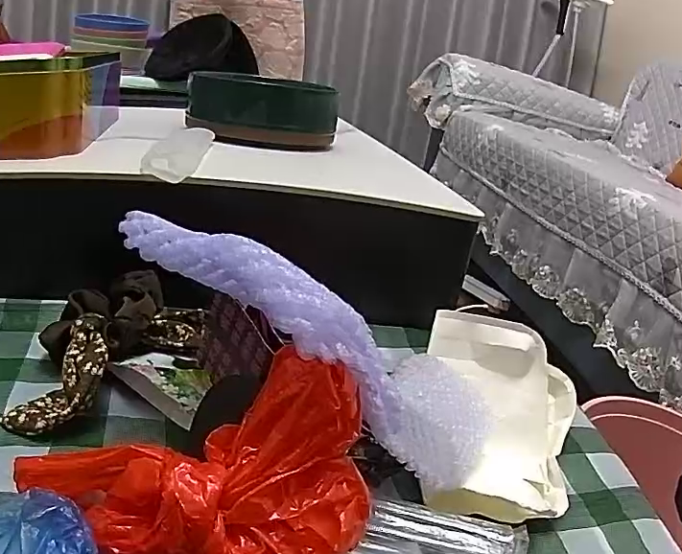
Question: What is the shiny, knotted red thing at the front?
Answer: It is a red plastic bag.

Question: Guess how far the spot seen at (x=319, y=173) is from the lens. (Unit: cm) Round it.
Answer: approximately 45 centimetres

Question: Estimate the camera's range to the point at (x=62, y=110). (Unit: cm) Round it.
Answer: approximately 38 centimetres

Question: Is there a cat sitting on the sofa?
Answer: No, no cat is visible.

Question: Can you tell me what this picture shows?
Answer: It shows a cluttered table with a green checked cloth holding plastic bags, a pale purple mesh item and a cream container, with a white surface and a quilted grey sofa behind it.

